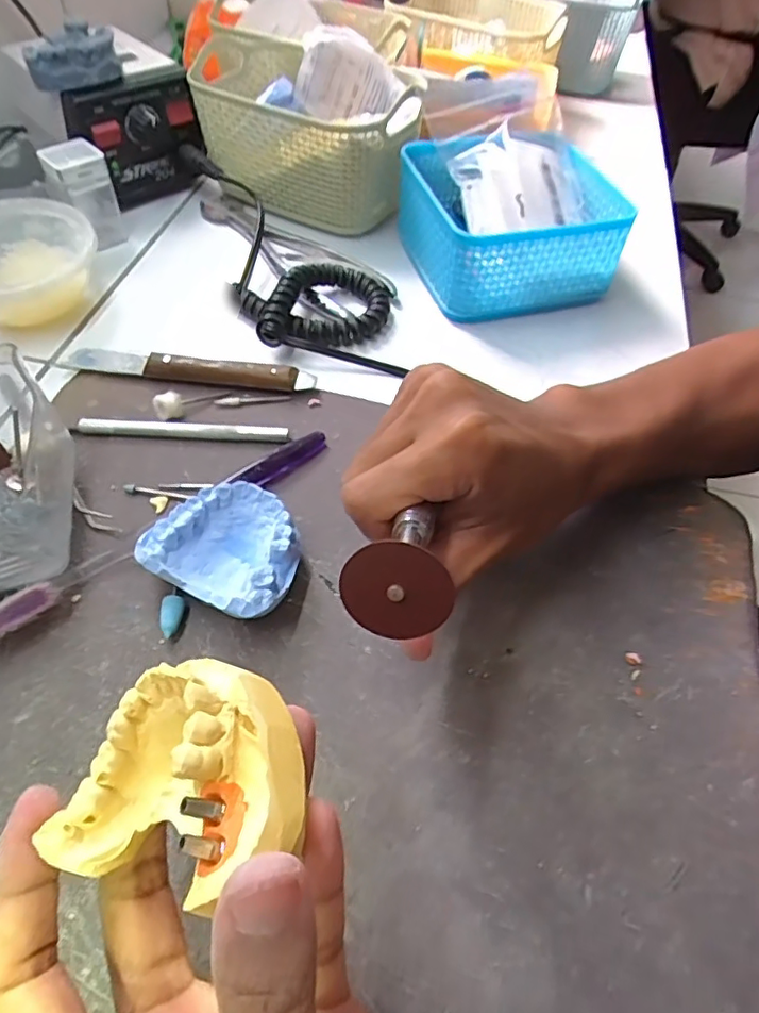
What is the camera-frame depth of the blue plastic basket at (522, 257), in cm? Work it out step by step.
Edges: (397, 219), (635, 219)
True size across the view: about 17.3 cm
Size in pixels = 635 - 397 = 238 px
Focal length: about 600 px
Depth = focal length * true size / size in pixels = 600 * 17.3 / 238 = 43.6 cm
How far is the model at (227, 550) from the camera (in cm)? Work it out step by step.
Edges: (154, 522), (288, 592)
True size across the view: about 7.0 cm
Size in pixels = sqrt((288 - 154)^2 + (592 - 522)^2) = 151 px
Depth = focal length * true size / size in pixels = 600 * 7.0 / 151 = 27.8 cm
